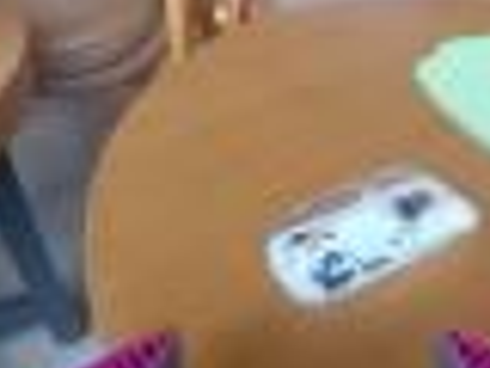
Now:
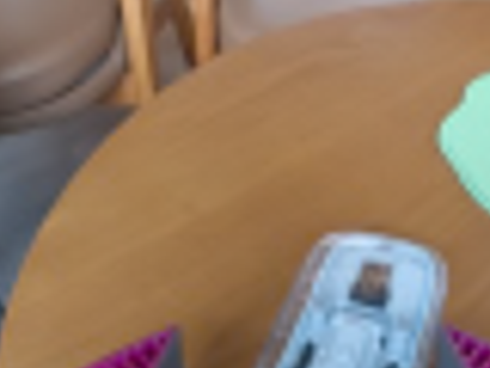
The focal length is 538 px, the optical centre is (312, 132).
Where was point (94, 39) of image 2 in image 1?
[139, 23]
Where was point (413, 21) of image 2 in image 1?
[405, 6]
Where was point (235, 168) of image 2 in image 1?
[270, 82]
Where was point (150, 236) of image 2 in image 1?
[210, 114]
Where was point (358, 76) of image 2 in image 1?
[360, 36]
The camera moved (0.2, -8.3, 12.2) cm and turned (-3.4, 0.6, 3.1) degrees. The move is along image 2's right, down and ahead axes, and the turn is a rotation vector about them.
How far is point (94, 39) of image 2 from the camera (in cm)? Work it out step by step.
Same point in image 1: (139, 23)
Lens distortion: too large to triangulate
Estimated depth ~ 69.8 cm
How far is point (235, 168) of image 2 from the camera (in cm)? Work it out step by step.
Same point in image 1: (270, 82)
Lens distortion: small
Without the rotation = (270, 82) rotated by (3.4, -0.6, -3.1) degrees = (260, 52)
Disparity in y = 52 - 168 = -116 px
Pixels from centre = 52 - 132 = -80 px
Depth = (focal length * move down - pixels from centre * move ahead) / disparity = (538 * (-8.3) - (-80) * 12.2) / (-116) = (-4465.4 - (-976)) / (-116) = -3489.4 / (-116) = 30.1 cm
